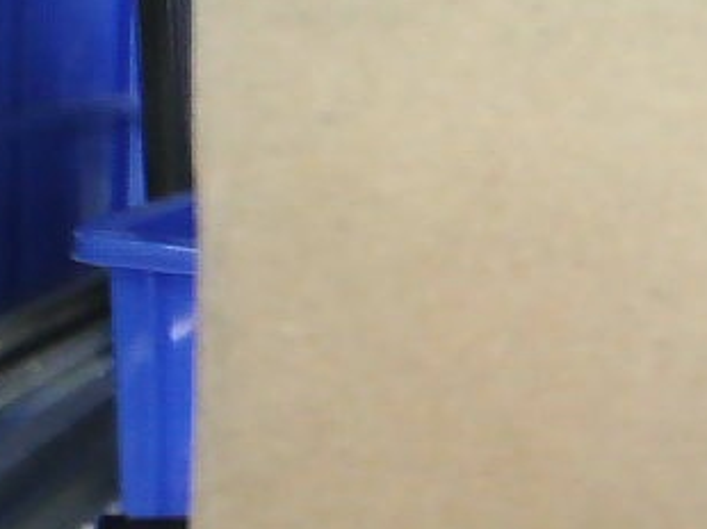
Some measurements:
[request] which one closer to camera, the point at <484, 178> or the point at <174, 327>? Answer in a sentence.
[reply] The nearer one is the point at <484, 178>.
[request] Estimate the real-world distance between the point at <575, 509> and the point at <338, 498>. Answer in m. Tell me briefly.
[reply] 0.018 m or so.
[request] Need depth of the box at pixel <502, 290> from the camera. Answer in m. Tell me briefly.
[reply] Roughly 0.082 m.
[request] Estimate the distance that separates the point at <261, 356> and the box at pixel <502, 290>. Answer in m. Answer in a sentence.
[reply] I get 0.019 m.
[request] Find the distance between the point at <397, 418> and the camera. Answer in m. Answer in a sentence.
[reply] That's 0.085 m.
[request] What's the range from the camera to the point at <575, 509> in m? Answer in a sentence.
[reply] The depth is 0.084 m.
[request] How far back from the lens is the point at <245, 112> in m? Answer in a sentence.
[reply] The depth is 0.084 m.
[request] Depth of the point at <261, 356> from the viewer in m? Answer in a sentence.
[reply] The camera is 0.087 m from the point at <261, 356>.
